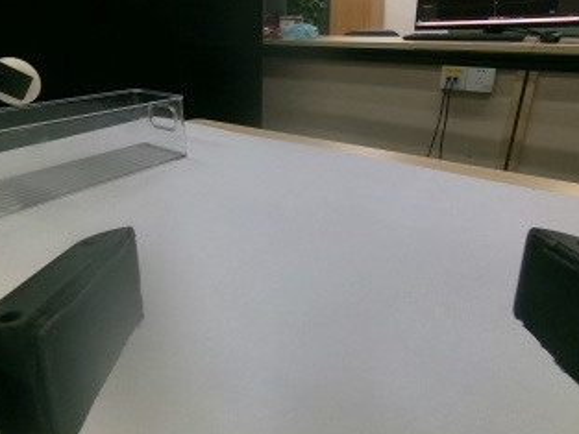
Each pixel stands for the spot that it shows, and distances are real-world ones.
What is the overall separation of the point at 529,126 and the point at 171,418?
1.489m

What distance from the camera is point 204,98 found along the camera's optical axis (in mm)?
1202

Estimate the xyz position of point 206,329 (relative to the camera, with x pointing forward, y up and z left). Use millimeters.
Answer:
(220, -62, 45)

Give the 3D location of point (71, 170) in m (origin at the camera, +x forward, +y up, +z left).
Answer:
(0.386, 0.045, 0.210)

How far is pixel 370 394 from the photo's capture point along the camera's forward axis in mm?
180

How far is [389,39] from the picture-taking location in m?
1.543

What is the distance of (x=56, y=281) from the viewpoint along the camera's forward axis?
6.6cm

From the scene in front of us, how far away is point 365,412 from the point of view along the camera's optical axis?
0.565ft

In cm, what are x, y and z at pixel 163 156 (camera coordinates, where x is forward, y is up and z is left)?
(47.0, 7.1, 14.7)

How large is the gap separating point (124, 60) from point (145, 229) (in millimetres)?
839

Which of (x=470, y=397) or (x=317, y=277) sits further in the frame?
(x=317, y=277)

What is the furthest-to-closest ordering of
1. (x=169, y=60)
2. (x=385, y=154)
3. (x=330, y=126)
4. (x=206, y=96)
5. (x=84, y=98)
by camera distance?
(x=330, y=126)
(x=206, y=96)
(x=169, y=60)
(x=385, y=154)
(x=84, y=98)

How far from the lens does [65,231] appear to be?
0.326 meters

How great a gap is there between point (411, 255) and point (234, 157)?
0.908 ft

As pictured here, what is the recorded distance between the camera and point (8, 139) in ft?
1.103

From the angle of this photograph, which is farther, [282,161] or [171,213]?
[282,161]

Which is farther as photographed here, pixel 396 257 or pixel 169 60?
pixel 169 60

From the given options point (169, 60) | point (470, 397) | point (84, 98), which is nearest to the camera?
point (470, 397)

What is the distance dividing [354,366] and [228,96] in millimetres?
1183

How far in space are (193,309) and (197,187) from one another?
0.195 metres

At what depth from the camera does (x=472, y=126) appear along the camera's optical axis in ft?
4.673

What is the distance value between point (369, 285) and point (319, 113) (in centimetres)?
159.9

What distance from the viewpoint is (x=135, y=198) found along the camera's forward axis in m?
0.385
